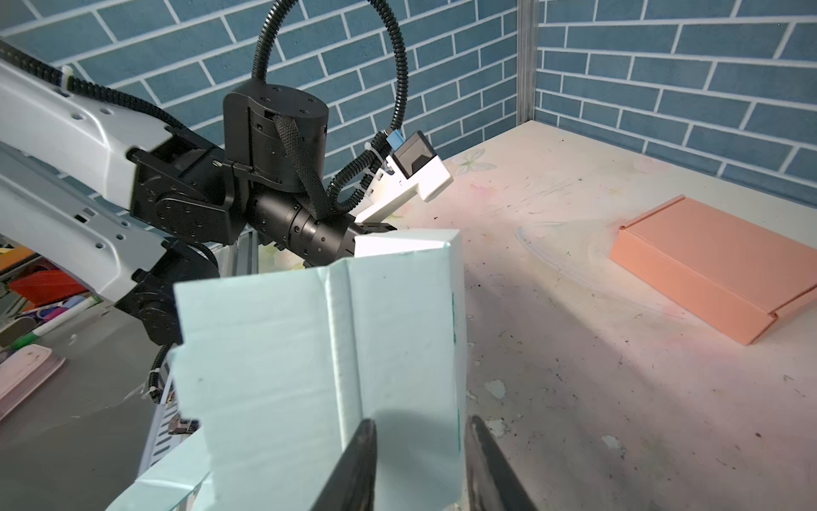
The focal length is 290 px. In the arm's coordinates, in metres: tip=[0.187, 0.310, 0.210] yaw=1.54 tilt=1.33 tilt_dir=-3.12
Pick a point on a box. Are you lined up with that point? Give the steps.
Box: at (733, 270)
Where the gripper would land if lowered straight down: (415, 438)
Offset right in the image ~ 0.290 m
Offset up in the image ~ 0.171 m
Image right, in the arm's axes = (cos(yaw), sin(yaw)) = (cos(1.54), sin(1.54)) = (0.031, 1.000)
Image up, in the arm's axes = (-sin(yaw), cos(yaw)) = (-1.000, 0.031)
Move = offset right * image right + offset up * image up = 0.290 * (0.031, 1.000) + 0.171 * (-1.000, 0.031) = (-0.162, 0.295) m
Target = tip + move = (0.187, 0.310) + (-0.162, 0.295) = (0.025, 0.605) m
Length of the move = sqrt((-0.162)**2 + 0.295**2) = 0.337 m
Lined up (within 0.02 m)? 0.337 >= 0.02, so no
